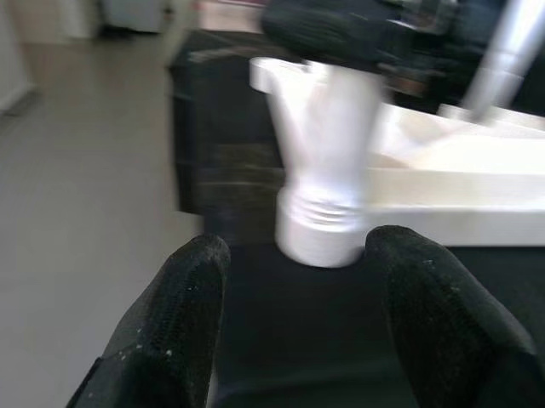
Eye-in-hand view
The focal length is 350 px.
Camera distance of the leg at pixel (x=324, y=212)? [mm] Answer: 209 mm
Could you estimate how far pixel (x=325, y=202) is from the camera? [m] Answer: 0.207 m
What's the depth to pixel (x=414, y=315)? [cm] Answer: 7.4 cm
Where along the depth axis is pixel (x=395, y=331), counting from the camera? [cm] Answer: 8.2 cm
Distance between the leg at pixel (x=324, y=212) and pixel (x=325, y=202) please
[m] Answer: 0.007 m
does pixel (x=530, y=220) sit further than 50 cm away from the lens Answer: no
